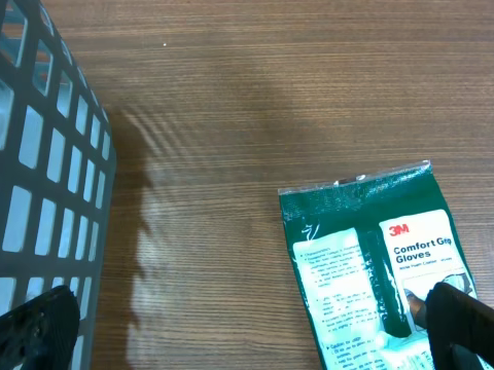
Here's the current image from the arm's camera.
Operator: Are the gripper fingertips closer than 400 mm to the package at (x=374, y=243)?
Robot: yes
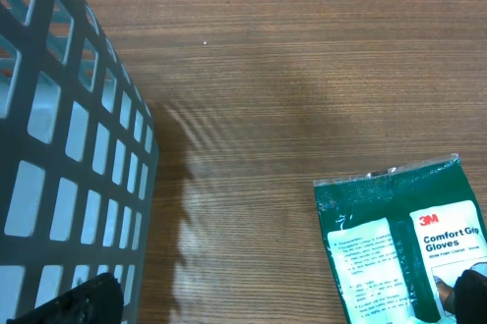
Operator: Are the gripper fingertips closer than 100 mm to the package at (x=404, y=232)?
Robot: no
